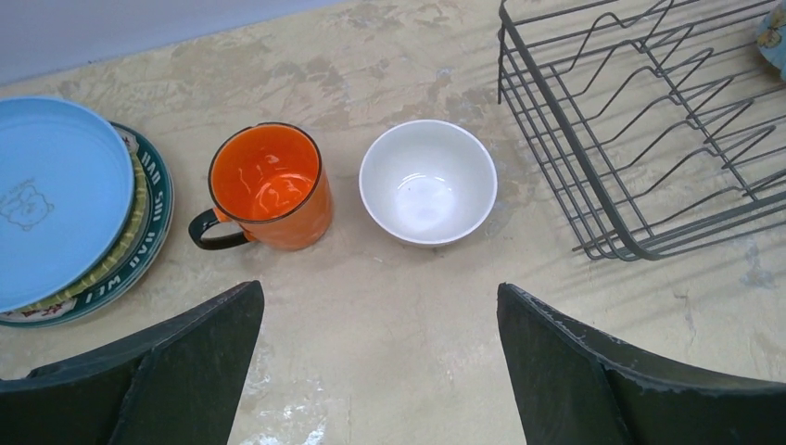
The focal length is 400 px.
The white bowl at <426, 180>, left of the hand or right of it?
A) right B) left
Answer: A
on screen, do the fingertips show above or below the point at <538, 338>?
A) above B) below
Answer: A
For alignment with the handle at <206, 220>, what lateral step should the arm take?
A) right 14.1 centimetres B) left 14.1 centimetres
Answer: B
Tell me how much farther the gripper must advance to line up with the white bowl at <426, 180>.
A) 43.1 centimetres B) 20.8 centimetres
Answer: B
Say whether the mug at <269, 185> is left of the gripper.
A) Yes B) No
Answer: A
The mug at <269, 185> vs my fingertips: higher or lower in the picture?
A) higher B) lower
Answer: A
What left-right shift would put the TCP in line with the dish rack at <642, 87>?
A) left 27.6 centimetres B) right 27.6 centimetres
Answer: B
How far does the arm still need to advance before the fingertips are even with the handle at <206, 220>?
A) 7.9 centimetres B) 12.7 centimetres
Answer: B
